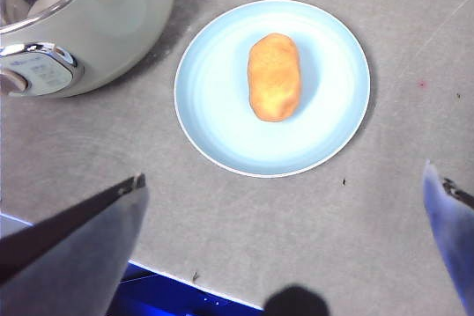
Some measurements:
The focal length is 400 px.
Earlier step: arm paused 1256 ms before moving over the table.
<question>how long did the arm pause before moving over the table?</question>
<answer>It paused for 1256 ms.</answer>
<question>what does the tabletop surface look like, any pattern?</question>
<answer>mottled grey, with a few specks</answer>
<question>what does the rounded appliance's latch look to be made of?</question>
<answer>It looks like shiny chrome or chromed plastic.</answer>
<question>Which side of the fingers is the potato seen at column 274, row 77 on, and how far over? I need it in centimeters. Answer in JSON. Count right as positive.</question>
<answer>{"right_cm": -1.3}</answer>
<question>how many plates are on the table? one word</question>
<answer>One</answer>
